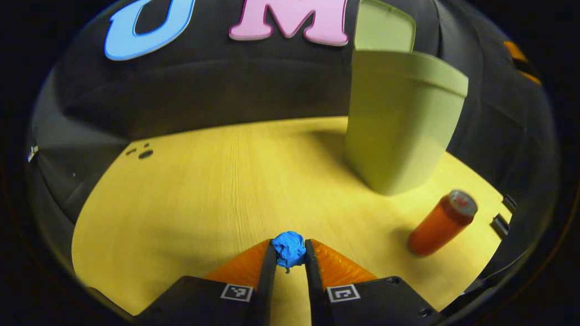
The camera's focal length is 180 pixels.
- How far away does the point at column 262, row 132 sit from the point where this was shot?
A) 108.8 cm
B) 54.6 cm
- B
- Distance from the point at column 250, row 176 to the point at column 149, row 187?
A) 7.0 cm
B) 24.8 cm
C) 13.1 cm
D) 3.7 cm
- B
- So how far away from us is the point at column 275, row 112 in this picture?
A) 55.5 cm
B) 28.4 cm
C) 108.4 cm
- A
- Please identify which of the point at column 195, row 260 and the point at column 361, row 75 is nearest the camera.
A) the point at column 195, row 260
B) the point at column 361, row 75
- A
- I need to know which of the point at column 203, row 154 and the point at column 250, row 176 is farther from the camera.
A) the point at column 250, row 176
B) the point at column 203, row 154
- B
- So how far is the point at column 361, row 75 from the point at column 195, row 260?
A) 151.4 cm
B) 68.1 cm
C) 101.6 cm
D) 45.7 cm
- D
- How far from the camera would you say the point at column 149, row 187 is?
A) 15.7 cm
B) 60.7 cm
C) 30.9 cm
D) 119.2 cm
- C
